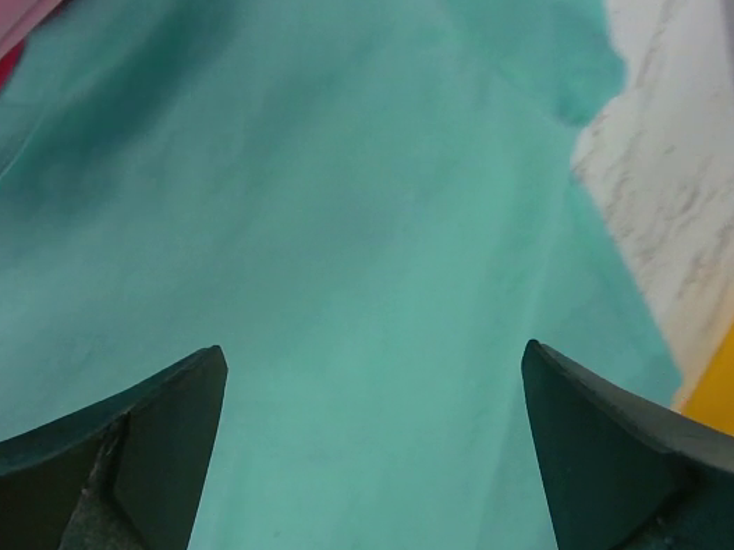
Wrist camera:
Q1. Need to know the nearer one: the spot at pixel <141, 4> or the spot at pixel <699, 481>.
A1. The spot at pixel <699, 481> is closest.

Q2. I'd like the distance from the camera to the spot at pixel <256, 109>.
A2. 21.5cm or so.

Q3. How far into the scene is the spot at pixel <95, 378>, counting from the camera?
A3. Its depth is about 20.9cm.

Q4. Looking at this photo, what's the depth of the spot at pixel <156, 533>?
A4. 10.3cm from the camera.

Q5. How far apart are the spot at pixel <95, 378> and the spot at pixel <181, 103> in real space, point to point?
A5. ~10.9cm

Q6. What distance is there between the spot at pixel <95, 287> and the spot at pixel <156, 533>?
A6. That's roughly 12.2cm.

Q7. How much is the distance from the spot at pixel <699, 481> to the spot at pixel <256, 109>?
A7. approx 19.3cm

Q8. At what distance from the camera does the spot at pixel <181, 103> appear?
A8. It's 19.8cm away.

